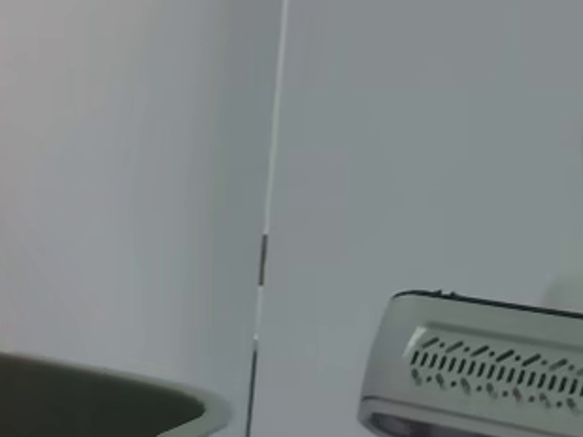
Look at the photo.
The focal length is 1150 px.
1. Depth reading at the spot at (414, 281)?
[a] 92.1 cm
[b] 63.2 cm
a
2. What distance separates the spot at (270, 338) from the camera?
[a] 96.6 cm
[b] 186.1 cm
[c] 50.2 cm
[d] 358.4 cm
a
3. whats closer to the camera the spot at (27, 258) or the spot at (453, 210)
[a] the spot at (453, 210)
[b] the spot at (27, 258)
b
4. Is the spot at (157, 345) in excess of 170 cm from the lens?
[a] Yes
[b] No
b
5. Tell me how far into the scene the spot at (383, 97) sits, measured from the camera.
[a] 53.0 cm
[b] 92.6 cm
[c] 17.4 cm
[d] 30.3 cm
b
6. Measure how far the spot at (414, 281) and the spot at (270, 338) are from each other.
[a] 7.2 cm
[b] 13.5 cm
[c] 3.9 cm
b
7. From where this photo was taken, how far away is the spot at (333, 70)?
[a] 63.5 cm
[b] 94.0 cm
b
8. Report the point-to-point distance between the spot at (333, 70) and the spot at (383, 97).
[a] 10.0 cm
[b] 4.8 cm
b
